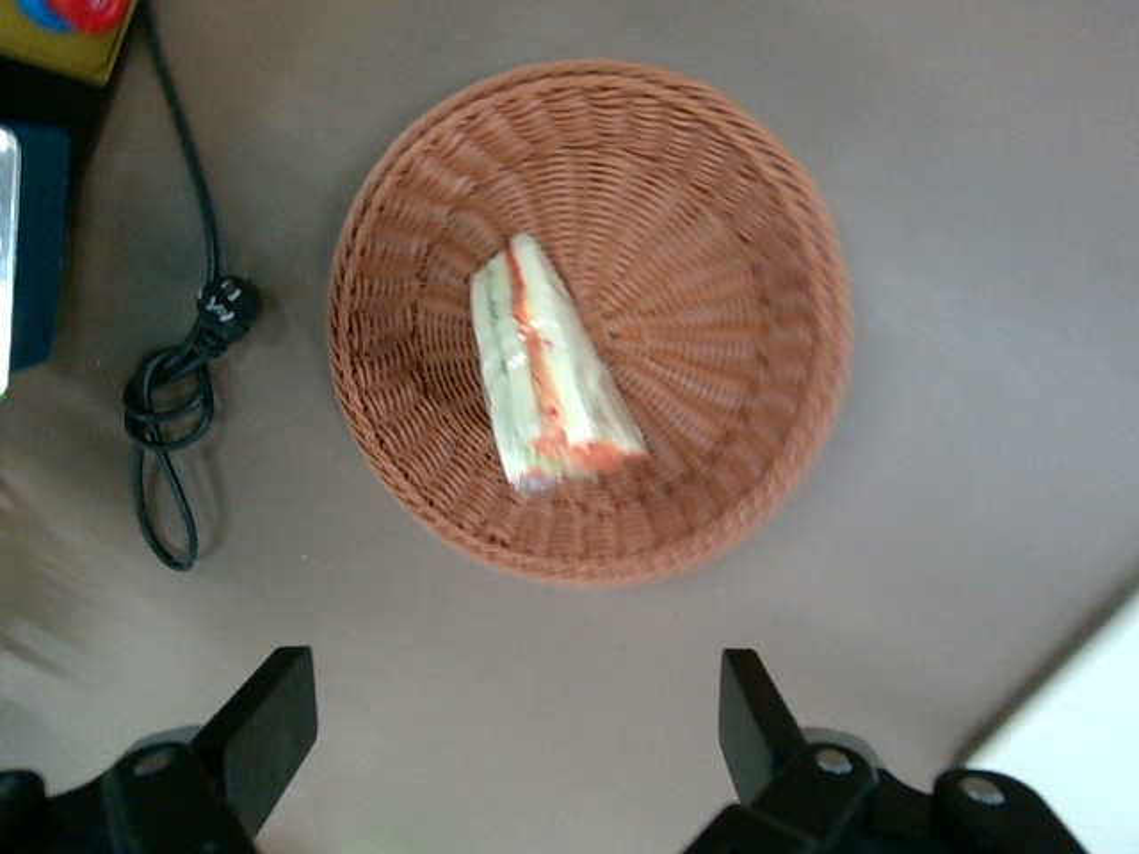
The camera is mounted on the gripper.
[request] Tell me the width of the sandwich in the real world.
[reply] 6.6 cm.
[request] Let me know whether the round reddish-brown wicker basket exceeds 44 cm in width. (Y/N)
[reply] N.
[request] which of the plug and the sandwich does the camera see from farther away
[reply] The plug.
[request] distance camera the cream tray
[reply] 45.7 cm.
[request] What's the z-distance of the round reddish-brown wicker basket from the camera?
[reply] 37.3 cm.
